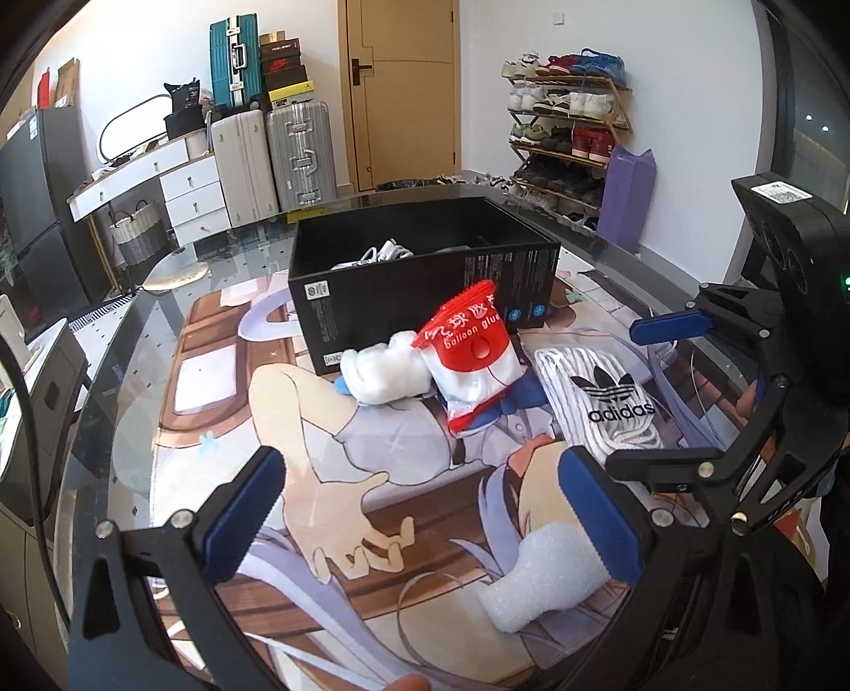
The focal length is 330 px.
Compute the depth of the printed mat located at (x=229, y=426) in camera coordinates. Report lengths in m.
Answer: 0.180
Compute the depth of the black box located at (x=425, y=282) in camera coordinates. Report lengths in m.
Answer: 0.192
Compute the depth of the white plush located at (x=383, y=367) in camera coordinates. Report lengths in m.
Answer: 0.178
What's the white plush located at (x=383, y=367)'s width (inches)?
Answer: 1.8
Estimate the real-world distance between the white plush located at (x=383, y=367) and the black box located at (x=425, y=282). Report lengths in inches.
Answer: 2.2
